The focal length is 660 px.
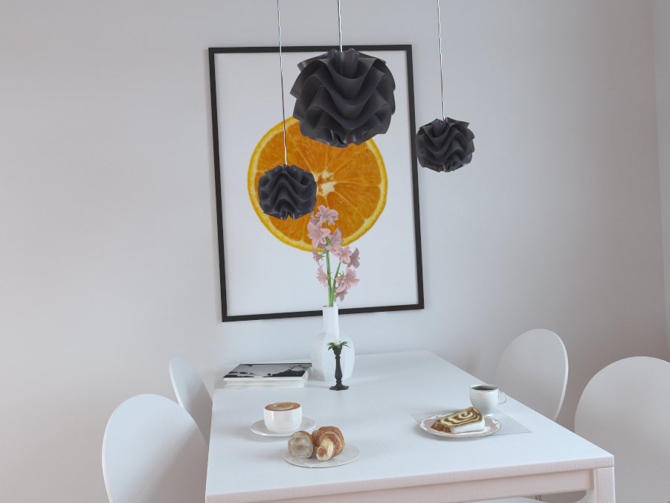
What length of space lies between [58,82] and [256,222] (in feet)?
2.98

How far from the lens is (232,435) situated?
162 centimetres

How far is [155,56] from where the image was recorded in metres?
2.47

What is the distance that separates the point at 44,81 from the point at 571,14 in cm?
211

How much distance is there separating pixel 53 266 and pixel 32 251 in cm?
9

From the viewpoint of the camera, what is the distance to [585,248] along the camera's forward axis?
277 centimetres

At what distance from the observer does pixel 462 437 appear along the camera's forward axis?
151 cm

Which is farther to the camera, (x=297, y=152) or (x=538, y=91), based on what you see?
(x=538, y=91)

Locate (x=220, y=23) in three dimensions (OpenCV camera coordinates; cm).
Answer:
(-44, -88, 251)

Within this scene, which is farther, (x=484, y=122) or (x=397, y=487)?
(x=484, y=122)

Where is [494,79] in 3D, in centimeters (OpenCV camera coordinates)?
(65, -70, 269)

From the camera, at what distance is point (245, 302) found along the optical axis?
8.32ft

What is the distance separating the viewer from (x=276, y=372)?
2142 millimetres

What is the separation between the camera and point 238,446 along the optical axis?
1.53 m

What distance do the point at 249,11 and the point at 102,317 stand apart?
4.27 ft

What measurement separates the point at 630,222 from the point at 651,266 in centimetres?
21

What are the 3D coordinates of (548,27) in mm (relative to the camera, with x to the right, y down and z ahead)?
(874, -917, 2726)

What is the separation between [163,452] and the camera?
1677 mm

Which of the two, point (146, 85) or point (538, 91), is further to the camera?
point (538, 91)

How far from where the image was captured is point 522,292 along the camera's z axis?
2.73 meters

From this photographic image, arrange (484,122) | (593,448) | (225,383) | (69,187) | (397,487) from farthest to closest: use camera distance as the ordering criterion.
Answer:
(484,122), (69,187), (225,383), (593,448), (397,487)

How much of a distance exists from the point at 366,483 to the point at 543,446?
0.42 metres

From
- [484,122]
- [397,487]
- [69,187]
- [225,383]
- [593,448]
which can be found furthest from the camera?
[484,122]
